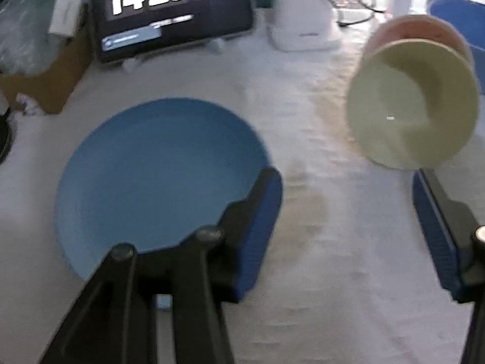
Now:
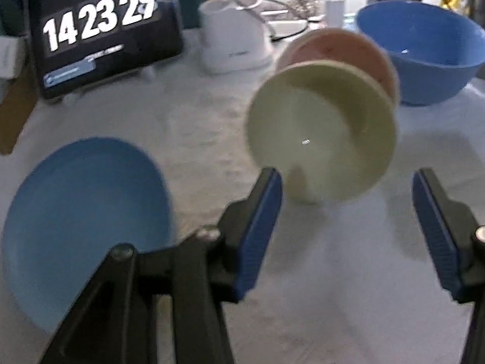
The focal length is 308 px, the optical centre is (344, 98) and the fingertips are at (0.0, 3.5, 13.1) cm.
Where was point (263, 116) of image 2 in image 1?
[360, 87]
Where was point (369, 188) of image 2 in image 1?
[442, 163]
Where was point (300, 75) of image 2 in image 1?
[395, 53]
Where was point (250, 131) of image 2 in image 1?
[348, 102]
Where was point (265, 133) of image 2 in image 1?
[358, 106]
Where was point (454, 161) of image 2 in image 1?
out of view
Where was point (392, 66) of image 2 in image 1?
[471, 54]
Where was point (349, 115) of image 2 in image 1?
[428, 96]
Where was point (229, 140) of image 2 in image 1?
[310, 111]
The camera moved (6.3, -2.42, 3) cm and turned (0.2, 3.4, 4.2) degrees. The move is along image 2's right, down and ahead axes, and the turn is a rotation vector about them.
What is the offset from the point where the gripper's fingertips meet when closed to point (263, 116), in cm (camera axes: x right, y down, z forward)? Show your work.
Same point in image 1: (360, 87)
Lens distortion: small
With the camera's turn undone = (360, 87) rotated by (-0.2, -3.4, -4.2) degrees = (341, 88)
Shift in x = 341 - 263 = 78 px
Pixels from centre = 341 - 344 = -3 px
Depth = (focal length * move right - pixels from centre * move ahead) / shift = (308 * 6.3 - (-3) * 3) / 78 = (1940.4 - (-9)) / 78 = 1949.4 / 78 = 25.0 cm
Right of the camera = (x - centre x) * depth / focal length = (263 - 344) * 25.0 / 308 = -6.6 cm
Down from the camera = (y - centre y) * depth / focal length = (116 - 98) * 25.0 / 308 = 1.5 cm
Offset = (right, down, depth) - fingertips = (-6.6, 1.5, 25.0) - (0.0, 3.5, 13.1) = (-6.6, -2.0, 11.9) cm
Between the fingers? no
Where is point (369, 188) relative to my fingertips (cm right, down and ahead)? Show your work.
Same point in image 1: (442, 163)
Lens distortion: too large to triangulate
Depth by eye ≈ 24.2 cm
Right of the camera ≈ 2.1 cm
Down from the camera ≈ 7.3 cm
Offset = (right, down, depth) - fingertips = (2.1, 7.3, 24.2) - (0.0, 3.5, 13.1) = (2.1, 3.8, 11.1) cm
Between the fingers? no
